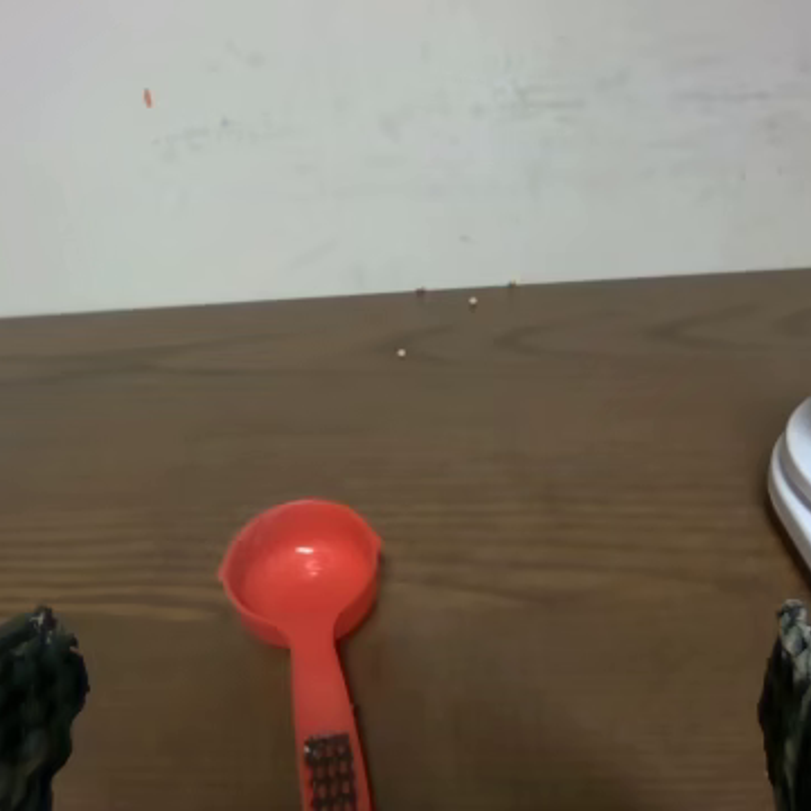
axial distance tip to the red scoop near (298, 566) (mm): 188
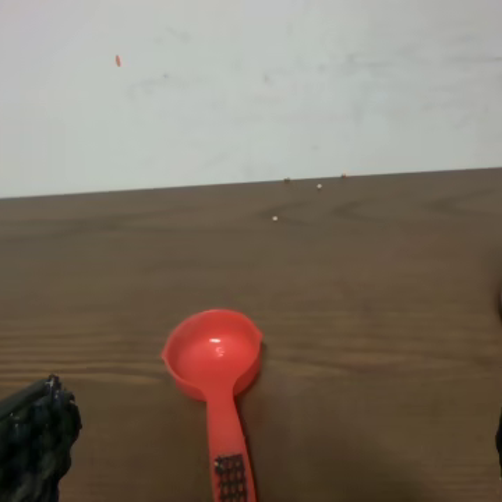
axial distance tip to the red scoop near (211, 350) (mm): 188
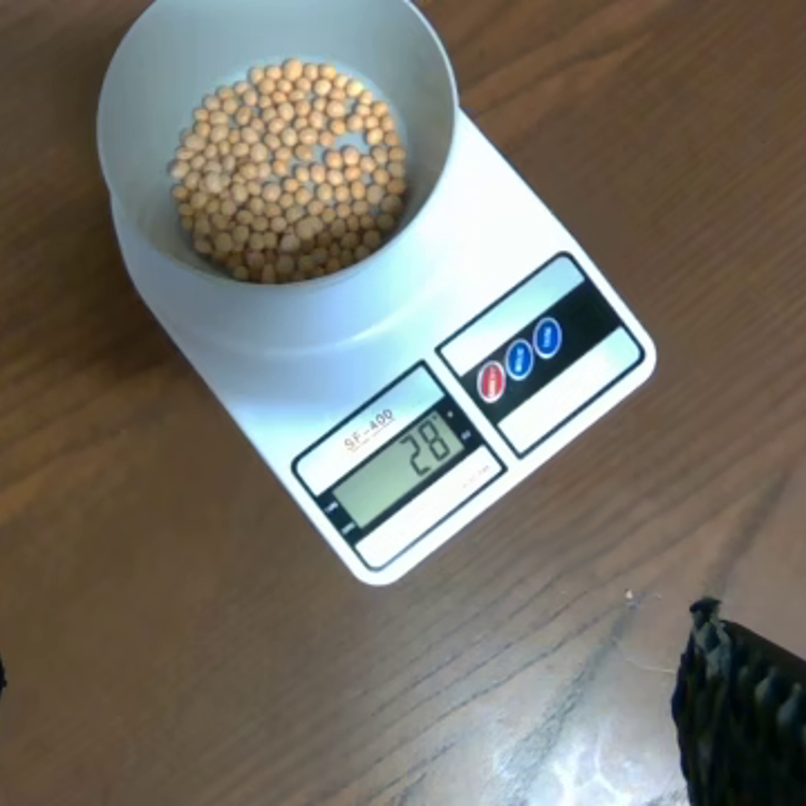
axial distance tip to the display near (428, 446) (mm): 179
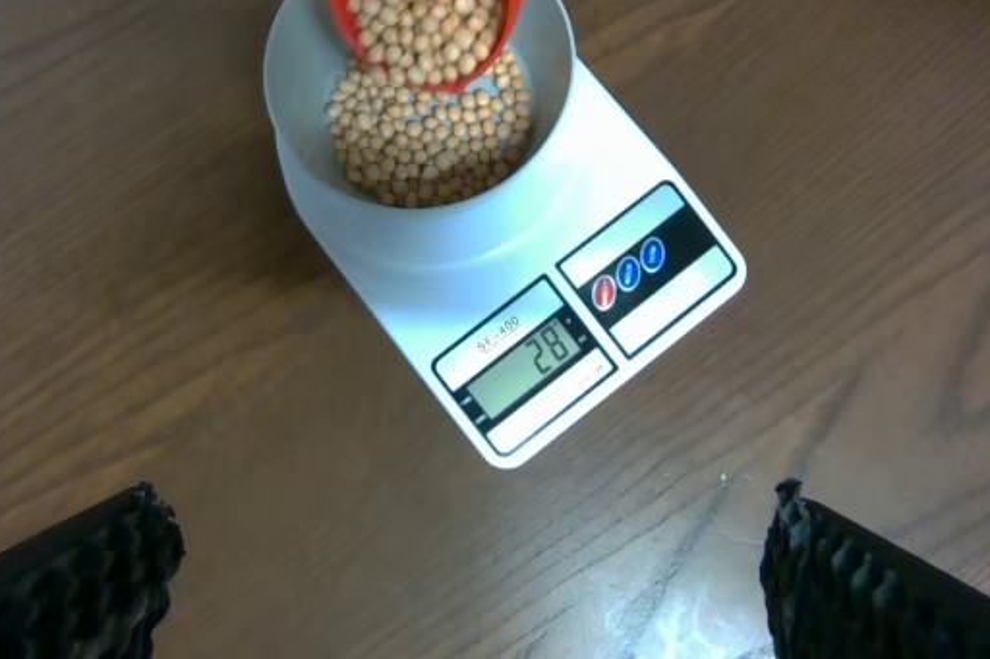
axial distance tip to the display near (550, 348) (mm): 179
